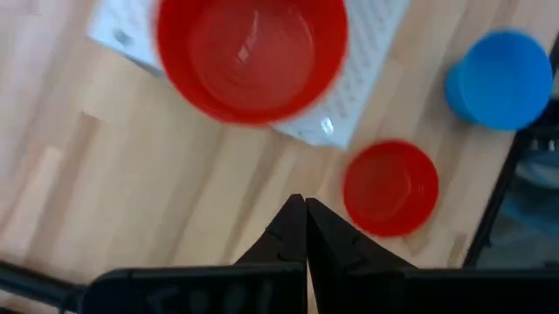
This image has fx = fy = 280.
**Question:** The point at column 377, row 160 — depth?
**Answer:** 36.6 cm.

**Question:** Guess how far the point at column 274, row 174 is from the lens.
**Answer:** 36.2 cm.

**Question:** Compare the point at column 78, row 66 with the point at column 356, row 47: which one is closer to the camera?
**Answer:** The point at column 356, row 47.

**Question:** Find the distance between the point at column 377, row 160 and the point at column 336, row 57.
**Answer:** 21.4 cm.

**Question:** Going by depth from the camera, is the point at column 81, row 232 the nearer one relative to the point at column 336, row 57?
**Answer:** Nope.

**Question:** I want to know how far the point at column 197, row 180 is from the camera.
**Answer:** 35.4 cm.

